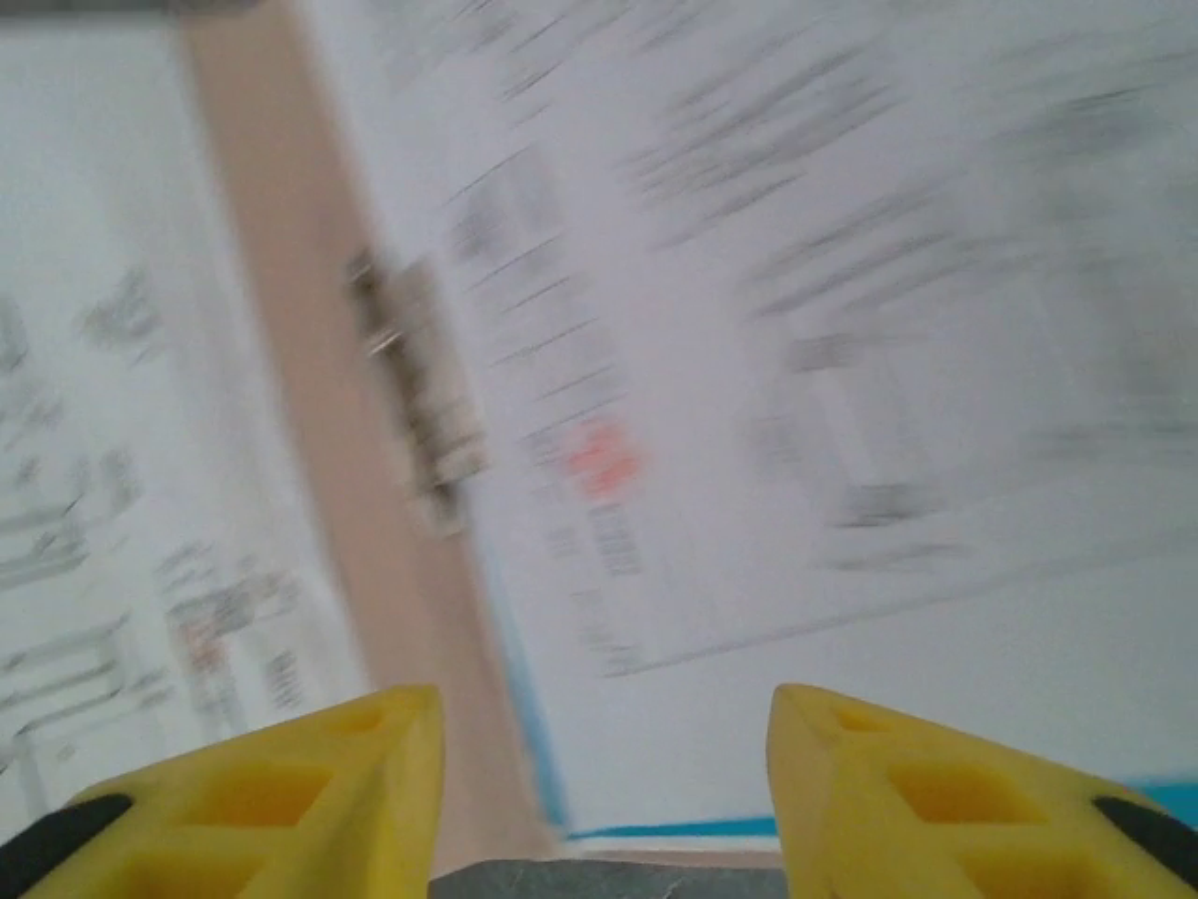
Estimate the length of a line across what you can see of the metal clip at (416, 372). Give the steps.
Real size ≈ 8.6 cm
Opposite edges: (385, 268), (461, 519)
Size in the image = √((461 - 385)² + (519 - 268)²) = 262 px
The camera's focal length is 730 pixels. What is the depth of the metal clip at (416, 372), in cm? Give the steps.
Distance from the camera = focal length · real size / size in the image = 730 · 8.6 / 262 = 24.0 cm
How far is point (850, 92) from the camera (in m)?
0.159
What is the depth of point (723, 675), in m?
0.187
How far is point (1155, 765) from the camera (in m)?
0.139
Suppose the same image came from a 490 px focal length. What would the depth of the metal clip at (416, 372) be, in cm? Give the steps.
Distance from the camera = focal length · real size / size in the image = 490 · 8.6 / 262 = 16.1 cm
